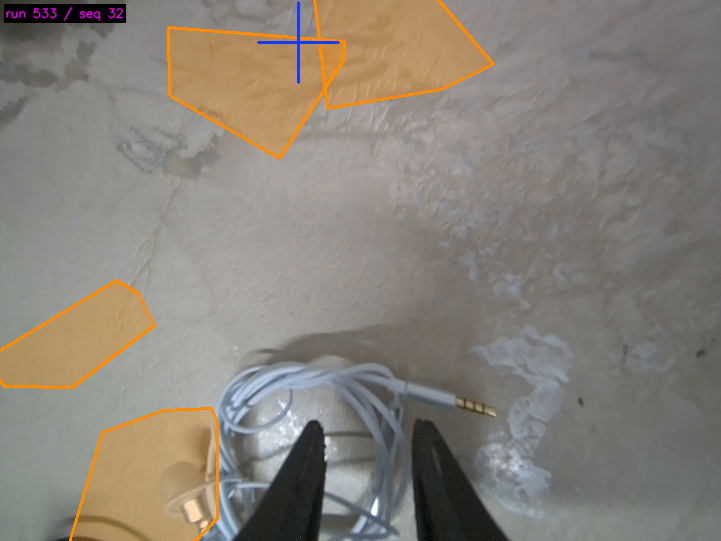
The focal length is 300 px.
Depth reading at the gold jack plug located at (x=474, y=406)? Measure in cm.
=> 10.6
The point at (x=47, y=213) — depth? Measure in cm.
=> 13.3
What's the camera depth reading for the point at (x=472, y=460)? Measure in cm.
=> 10.7
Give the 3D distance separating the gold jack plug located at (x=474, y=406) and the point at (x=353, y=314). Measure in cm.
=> 5.3
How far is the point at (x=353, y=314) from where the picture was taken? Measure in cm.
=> 11.2
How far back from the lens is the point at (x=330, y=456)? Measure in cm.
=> 11.5
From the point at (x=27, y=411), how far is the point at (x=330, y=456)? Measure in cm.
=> 13.8
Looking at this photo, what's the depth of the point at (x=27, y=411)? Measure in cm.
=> 13.8
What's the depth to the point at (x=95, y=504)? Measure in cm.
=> 13.4
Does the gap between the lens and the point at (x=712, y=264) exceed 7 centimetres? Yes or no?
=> Yes.
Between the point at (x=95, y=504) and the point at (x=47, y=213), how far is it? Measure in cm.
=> 11.8
